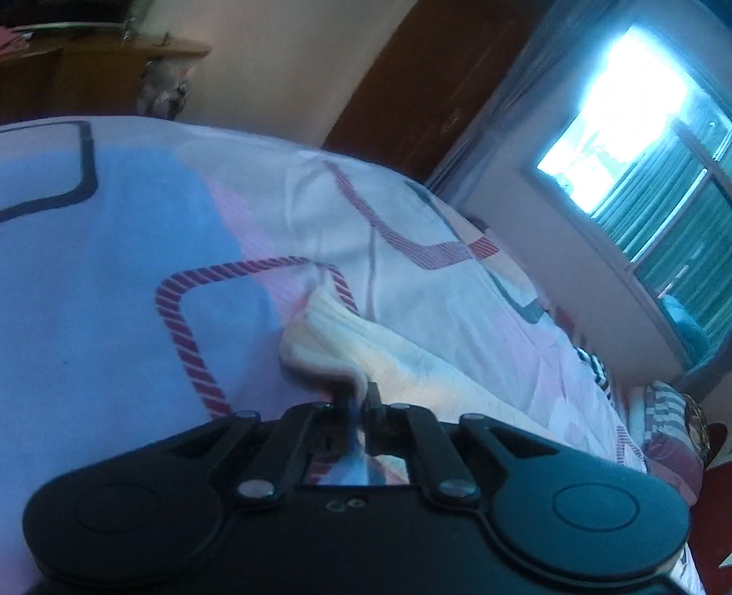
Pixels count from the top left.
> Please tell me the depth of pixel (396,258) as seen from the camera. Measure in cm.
25.2
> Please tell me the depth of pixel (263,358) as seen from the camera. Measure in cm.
13.2
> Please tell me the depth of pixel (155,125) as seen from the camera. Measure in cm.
17.5
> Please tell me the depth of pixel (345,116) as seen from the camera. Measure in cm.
208.5
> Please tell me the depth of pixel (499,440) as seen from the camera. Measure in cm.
8.5
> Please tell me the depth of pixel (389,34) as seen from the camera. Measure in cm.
169.3
